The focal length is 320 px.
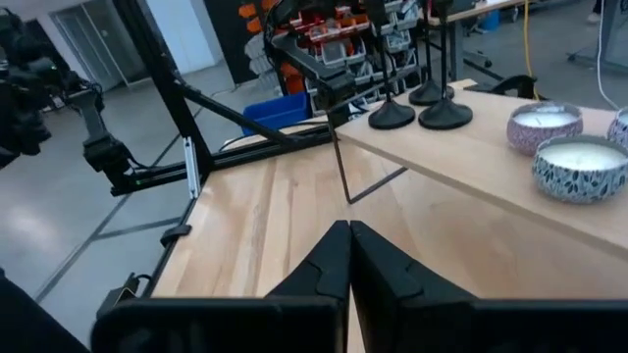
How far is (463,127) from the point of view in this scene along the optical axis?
0.397 m

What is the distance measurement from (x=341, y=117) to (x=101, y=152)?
600 mm

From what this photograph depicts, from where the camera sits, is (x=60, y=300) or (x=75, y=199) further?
(x=75, y=199)

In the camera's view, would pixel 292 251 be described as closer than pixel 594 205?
No

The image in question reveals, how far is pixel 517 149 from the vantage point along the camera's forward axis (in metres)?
0.321

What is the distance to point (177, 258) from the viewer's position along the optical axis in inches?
22.32

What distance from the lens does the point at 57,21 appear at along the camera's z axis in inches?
185.49

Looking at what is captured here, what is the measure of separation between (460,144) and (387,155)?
8.6cm

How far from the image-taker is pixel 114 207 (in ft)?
8.994

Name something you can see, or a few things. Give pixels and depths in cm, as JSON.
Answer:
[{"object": "shelf", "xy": [471, 156], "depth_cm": 34.3}]

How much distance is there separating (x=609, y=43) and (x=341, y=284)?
3.550 meters

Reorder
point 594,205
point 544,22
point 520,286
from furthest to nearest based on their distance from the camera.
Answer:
point 544,22
point 520,286
point 594,205

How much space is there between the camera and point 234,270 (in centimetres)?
50.5

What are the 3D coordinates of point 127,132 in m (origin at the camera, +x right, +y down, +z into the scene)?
(-2.491, -0.611, 4.168)

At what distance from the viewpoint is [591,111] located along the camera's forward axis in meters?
0.355

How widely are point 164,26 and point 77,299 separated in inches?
169.37

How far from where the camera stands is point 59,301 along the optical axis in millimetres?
1871

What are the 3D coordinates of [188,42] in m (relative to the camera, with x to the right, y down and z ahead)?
(-1.980, -2.135, 4.934)
